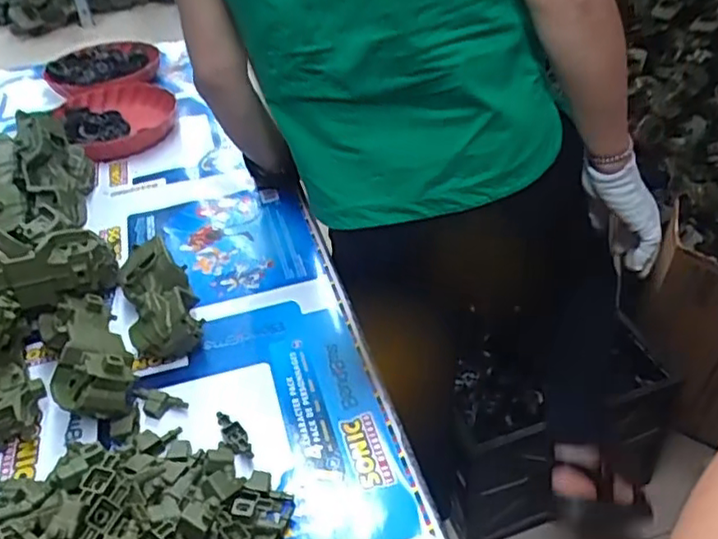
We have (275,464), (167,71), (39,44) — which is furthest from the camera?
(39,44)

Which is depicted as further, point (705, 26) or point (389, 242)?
point (705, 26)

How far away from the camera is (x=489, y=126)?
0.690 m

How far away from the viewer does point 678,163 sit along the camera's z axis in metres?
1.603

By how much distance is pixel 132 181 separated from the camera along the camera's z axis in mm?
1086

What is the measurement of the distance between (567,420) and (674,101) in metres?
0.974

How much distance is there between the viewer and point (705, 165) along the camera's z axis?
1644 mm

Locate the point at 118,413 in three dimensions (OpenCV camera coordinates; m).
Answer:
(-0.251, 0.150, 0.682)

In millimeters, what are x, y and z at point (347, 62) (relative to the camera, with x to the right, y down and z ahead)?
(-11, -208, 659)

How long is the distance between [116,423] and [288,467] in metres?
0.196

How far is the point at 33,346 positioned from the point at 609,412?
963 millimetres

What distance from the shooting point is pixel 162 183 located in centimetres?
107.2

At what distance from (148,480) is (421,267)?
0.761 meters

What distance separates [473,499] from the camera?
4.092ft

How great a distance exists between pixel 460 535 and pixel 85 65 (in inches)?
48.55

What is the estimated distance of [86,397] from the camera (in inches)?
25.96

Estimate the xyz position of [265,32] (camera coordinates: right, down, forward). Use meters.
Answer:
(-0.096, -0.244, 0.675)

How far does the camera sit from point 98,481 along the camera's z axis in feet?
1.761

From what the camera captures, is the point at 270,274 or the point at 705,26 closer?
the point at 270,274

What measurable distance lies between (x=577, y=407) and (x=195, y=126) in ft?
2.840

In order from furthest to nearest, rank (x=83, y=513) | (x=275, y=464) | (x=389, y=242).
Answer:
(x=389, y=242)
(x=275, y=464)
(x=83, y=513)

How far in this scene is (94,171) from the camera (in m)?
1.047

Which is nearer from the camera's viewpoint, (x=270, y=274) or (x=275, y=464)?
(x=275, y=464)
